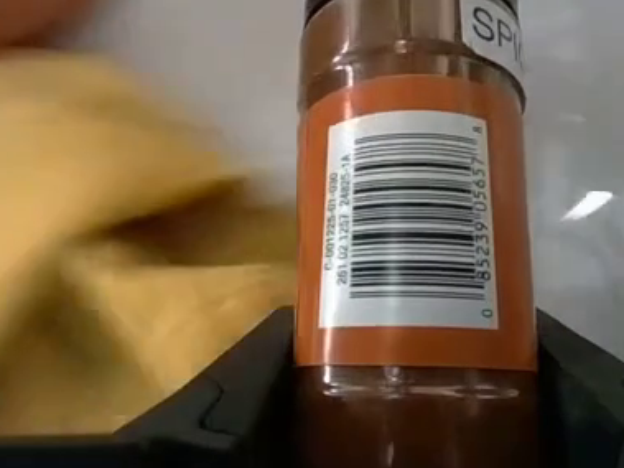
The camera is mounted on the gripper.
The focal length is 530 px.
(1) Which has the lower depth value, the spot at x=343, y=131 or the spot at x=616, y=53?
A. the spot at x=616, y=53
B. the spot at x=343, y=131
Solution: B. the spot at x=343, y=131
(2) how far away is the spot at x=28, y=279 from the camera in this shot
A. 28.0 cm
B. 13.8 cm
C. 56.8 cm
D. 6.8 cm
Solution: B. 13.8 cm
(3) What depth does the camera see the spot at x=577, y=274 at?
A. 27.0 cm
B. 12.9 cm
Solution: B. 12.9 cm
